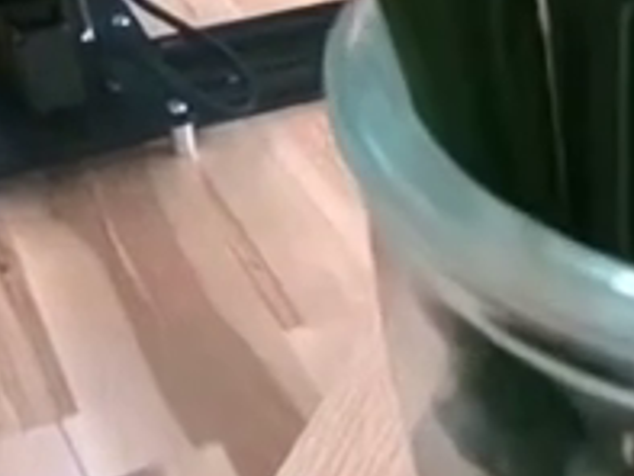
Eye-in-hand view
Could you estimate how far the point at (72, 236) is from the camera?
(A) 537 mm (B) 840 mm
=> (A)
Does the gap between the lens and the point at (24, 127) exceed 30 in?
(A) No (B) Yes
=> (A)
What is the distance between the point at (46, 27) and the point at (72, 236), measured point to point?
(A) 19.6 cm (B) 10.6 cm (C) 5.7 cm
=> (B)
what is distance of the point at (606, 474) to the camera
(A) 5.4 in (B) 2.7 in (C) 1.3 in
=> (B)
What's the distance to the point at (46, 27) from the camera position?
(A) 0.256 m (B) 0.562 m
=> (B)
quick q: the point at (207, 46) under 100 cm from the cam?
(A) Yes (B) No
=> (A)
